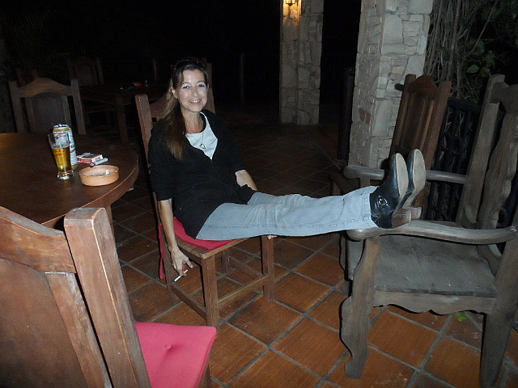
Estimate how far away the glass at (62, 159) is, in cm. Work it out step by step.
Edge pixels: (56, 133), (68, 179)
True span ≈ 17.5 cm
Span in pixels = √((68 − 56)² + (179 − 133)²) = 48 px
Focal length ≈ 360 px
Distance from the camera = focal length × true span ÷ span in pixels = 360 × 17.5 ÷ 48 = 131.2 cm
